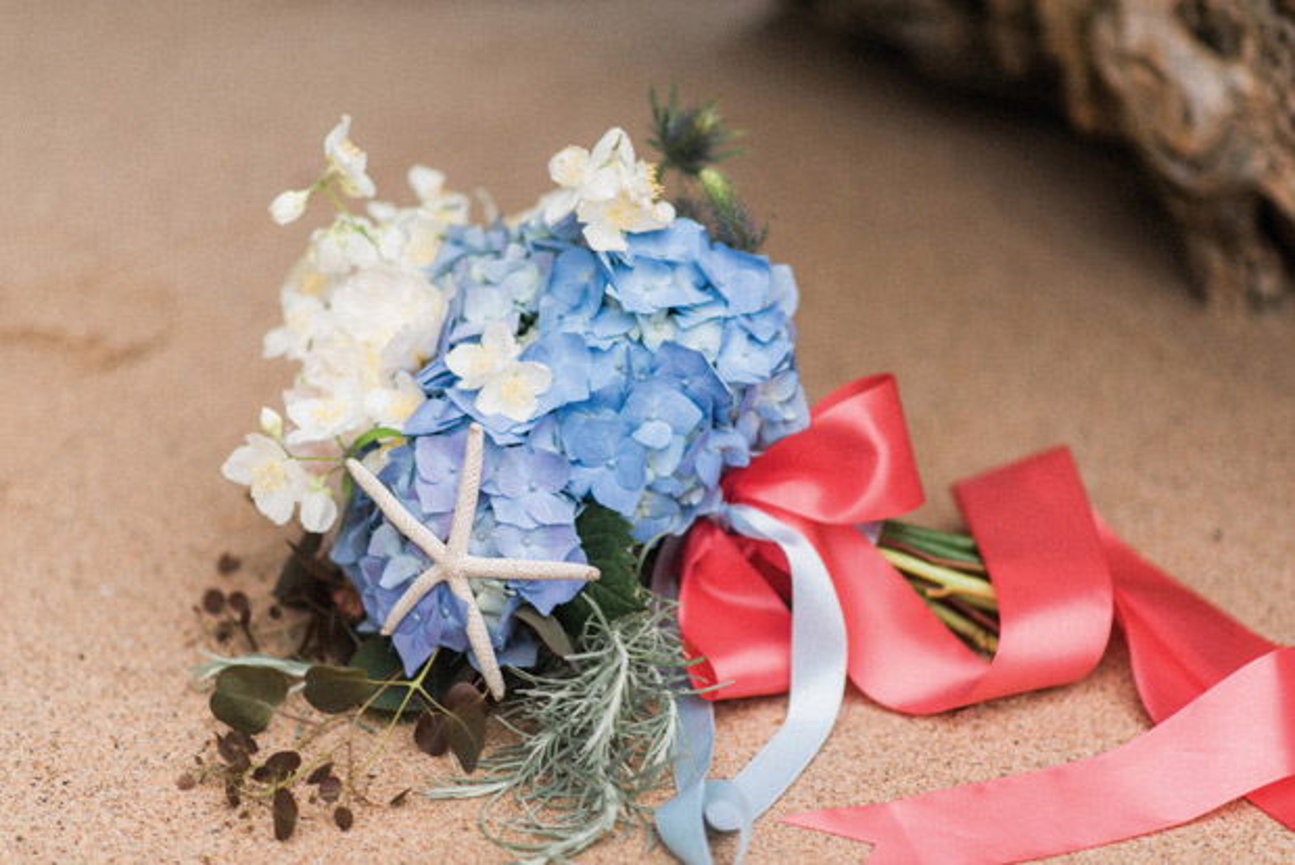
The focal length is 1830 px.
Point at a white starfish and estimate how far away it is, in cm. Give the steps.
Pixel: (458, 556)
Opposite edges: (356, 460), (502, 696)
Span in the image = √((502 - 356)² + (696 - 460)²) = 278 px
True span ≈ 9.9 cm
Distance from the camera = focal length · true span / span in the image = 1830 · 9.9 / 278 = 65.2 cm
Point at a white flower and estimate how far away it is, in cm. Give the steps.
Pixel: (606, 193)
Opposite edges: (550, 161), (667, 224)
Span in the image = √((667 - 550)² + (224 - 161)²) = 133 px
True span ≈ 5.0 cm
Distance from the camera = focal length · true span / span in the image = 1830 · 5.0 / 133 = 68.8 cm
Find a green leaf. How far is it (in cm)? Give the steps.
Pixel: (610, 569)
Opposite edges: (577, 636), (610, 510)
Span in the image = √((610 - 577)² + (636 - 510)²) = 130 px
True span ≈ 4.7 cm
Distance from the camera = focal length · true span / span in the image = 1830 · 4.7 / 130 = 66.2 cm
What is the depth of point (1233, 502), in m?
0.856
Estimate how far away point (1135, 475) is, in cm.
88.0
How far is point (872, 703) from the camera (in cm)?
72.9
